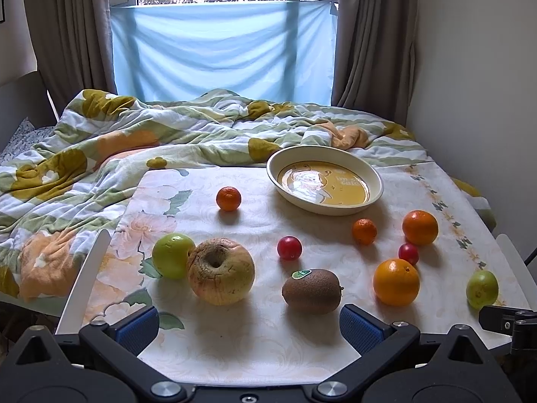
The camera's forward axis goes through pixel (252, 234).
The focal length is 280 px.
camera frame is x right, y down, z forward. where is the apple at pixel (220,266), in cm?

(-2.8, 2.3, 27.8)

